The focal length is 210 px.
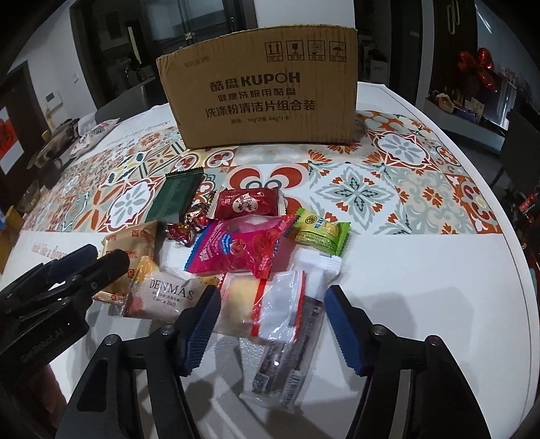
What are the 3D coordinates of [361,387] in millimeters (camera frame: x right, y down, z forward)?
(54, 94, 92)

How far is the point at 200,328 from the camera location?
0.081 m

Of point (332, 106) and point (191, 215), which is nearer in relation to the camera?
point (191, 215)

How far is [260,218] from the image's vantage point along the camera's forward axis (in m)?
0.150

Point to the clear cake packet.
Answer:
(270,306)

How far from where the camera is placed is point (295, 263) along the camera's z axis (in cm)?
13.4

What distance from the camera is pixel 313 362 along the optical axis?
0.353 ft

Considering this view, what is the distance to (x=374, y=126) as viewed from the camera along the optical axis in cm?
27.1

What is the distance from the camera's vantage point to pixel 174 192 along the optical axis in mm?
204

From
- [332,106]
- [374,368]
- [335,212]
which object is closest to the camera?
[374,368]

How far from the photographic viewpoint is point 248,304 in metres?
0.118

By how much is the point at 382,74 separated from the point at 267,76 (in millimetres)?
3529

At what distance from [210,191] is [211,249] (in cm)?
9.3

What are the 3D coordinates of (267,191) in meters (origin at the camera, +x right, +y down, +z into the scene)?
(-0.004, -0.034, 0.174)

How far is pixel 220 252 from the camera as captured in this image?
13.6 centimetres

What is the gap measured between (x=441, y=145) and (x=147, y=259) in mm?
421

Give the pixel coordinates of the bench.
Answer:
[422,270]

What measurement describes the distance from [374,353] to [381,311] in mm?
67

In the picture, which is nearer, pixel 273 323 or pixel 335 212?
pixel 273 323
